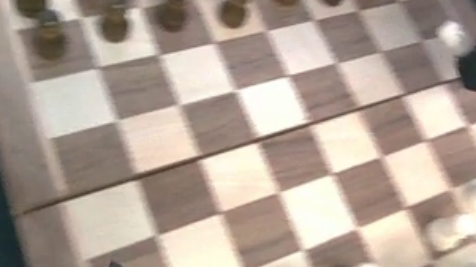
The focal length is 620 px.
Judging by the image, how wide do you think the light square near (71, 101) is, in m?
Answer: Roughly 0.031 m.
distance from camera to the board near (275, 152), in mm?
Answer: Close to 310 mm.
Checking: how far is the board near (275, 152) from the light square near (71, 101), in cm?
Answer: My estimate is 10.0 cm.
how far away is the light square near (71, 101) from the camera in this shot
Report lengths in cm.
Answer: That's 28.9 cm.
